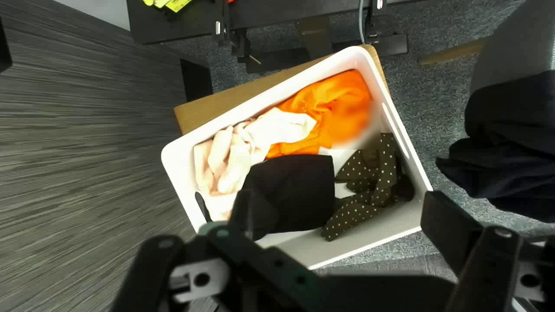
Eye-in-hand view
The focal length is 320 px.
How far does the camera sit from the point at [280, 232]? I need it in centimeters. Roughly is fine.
65 cm.
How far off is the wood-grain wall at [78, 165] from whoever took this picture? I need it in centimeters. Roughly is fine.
I'd estimate 67 cm.
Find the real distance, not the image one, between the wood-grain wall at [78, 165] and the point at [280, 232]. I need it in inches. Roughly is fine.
Approximately 18 in.
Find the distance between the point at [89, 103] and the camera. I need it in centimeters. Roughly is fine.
Maybe 72 cm.
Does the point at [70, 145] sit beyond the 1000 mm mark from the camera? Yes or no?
No
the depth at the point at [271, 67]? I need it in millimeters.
The point at [271, 67] sits about 1294 mm away.
